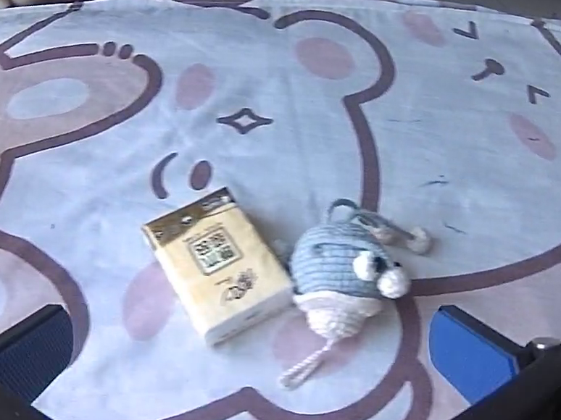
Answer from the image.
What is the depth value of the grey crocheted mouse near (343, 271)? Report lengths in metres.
Close to 0.259 m.
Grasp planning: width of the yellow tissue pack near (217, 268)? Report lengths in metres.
0.055 m wide.
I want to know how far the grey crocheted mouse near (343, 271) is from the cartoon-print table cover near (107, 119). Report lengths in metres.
Somewhere around 0.210 m.
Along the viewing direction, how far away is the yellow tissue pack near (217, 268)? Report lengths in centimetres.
I'd estimate 27.8 cm.
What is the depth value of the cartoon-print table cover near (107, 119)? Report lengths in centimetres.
It's 37.8 cm away.
